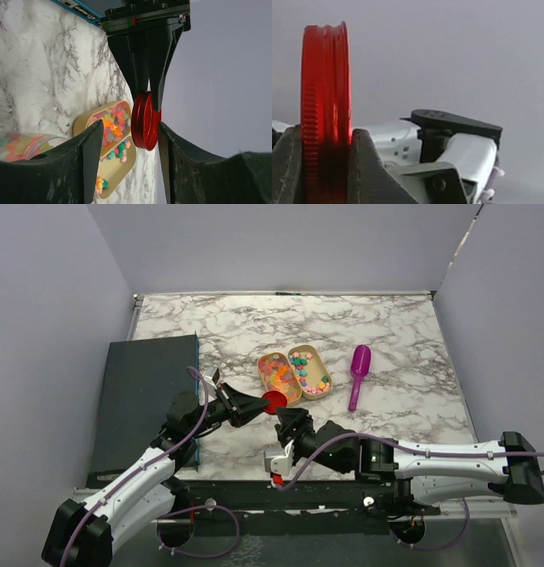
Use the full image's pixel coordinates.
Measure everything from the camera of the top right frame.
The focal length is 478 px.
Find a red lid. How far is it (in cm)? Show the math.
Position in the image: (325, 107)
Edges: (301, 120), (350, 120)
Size in the image = 350 - 301 = 49 px
Physical size ≈ 1.3 cm
Depth = focal length × physical size / size in the image = 478 × 1.3 / 49 = 12.7 cm
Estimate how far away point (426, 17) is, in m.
0.784
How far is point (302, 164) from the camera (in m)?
0.108
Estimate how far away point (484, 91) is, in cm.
82.5
